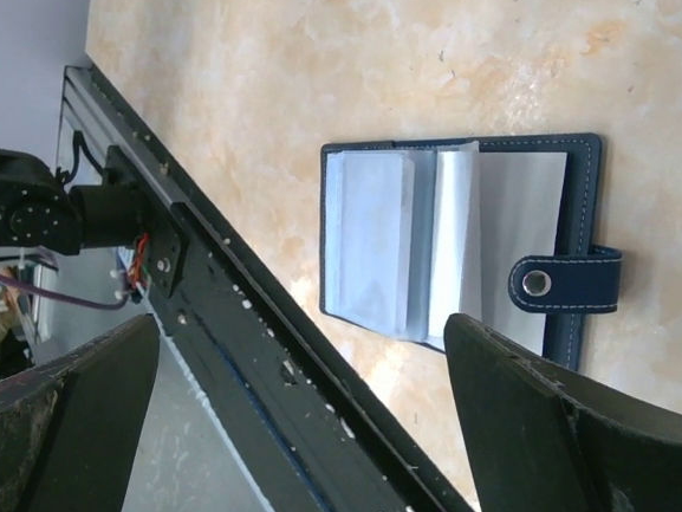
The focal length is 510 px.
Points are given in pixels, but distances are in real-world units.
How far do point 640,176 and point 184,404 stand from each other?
16.50 inches

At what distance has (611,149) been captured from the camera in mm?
195

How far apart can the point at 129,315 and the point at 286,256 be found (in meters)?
0.299

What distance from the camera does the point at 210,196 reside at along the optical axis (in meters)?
0.419

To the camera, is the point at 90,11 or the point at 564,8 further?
the point at 90,11

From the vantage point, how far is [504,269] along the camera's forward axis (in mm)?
223

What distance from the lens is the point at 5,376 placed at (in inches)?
59.48

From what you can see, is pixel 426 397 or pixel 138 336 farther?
pixel 426 397

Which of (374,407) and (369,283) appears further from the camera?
(374,407)

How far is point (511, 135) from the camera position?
0.223 m

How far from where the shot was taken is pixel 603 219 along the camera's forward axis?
199mm

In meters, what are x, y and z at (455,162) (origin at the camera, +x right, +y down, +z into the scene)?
(0.051, -0.042, 0.233)

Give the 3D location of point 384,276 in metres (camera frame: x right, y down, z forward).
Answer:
(0.022, 0.010, 0.265)

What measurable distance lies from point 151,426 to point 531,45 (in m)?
0.511

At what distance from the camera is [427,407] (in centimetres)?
27.1

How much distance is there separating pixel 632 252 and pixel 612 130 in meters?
0.046

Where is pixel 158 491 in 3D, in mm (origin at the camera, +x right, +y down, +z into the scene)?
(-197, 254, 541)

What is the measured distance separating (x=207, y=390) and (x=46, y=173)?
0.236 m

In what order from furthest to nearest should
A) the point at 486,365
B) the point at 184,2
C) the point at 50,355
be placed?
the point at 50,355 → the point at 184,2 → the point at 486,365

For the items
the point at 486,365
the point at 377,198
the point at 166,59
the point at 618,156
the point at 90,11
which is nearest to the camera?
the point at 486,365

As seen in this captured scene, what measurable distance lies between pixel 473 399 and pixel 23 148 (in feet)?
2.541

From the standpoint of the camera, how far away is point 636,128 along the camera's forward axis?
0.618 feet

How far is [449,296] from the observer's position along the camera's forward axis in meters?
0.237
